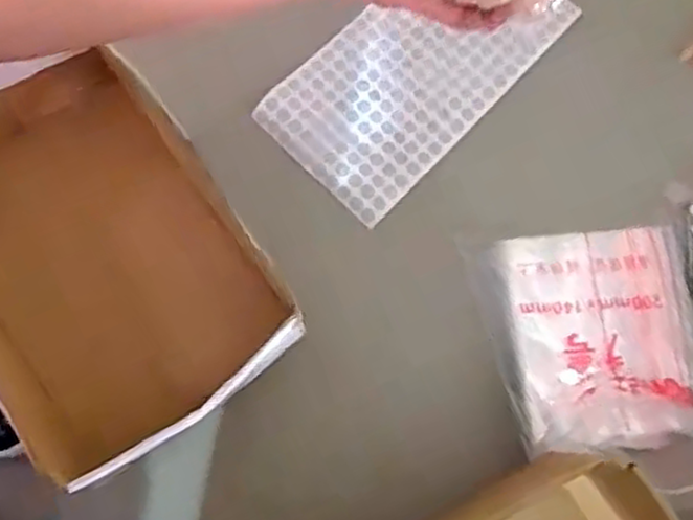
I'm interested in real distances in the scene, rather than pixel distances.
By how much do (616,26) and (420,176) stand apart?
196mm

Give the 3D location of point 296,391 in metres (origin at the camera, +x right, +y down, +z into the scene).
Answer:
(-0.034, 0.089, 0.522)

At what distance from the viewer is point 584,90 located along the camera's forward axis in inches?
22.53

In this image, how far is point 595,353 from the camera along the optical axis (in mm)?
519

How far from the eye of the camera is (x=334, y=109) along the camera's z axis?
0.561 metres

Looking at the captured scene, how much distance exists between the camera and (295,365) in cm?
52.7

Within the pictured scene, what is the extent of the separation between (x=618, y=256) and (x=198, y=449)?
0.314 metres

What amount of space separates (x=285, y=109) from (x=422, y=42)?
0.121 metres

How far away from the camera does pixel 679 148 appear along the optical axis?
0.559m

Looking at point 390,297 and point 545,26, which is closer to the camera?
point 390,297

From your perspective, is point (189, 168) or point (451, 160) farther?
point (451, 160)

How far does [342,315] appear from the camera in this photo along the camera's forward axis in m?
0.528

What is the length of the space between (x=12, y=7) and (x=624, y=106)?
425mm

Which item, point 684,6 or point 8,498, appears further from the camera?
point 684,6

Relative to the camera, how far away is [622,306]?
52.6 cm

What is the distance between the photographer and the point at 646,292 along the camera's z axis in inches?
20.77

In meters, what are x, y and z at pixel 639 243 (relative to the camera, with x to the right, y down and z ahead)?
(0.204, -0.012, 0.536)

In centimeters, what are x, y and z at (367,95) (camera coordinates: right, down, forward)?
(1.6, -12.4, 56.8)

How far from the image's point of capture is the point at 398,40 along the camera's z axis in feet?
1.901

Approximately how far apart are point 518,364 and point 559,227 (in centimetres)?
10.4

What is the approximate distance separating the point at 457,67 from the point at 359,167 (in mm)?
114

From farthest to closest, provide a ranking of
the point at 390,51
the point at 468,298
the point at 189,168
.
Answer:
the point at 390,51
the point at 468,298
the point at 189,168

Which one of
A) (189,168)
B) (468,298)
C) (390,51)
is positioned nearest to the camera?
(189,168)
